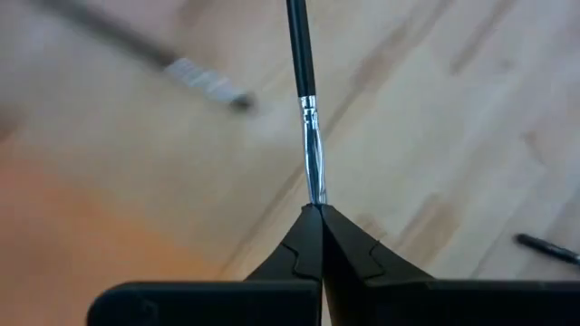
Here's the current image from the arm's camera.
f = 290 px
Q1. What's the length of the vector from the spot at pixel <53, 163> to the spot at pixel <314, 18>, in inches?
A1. Best guess: 7 inches.

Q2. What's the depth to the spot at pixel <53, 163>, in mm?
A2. 163 millimetres.

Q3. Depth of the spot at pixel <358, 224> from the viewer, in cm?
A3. Approximately 22 centimetres.

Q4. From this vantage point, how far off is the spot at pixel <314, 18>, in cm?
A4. I'd estimate 19 centimetres.

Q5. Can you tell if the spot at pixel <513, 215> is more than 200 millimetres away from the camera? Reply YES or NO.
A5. YES

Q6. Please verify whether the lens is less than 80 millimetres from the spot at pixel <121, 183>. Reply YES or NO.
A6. NO

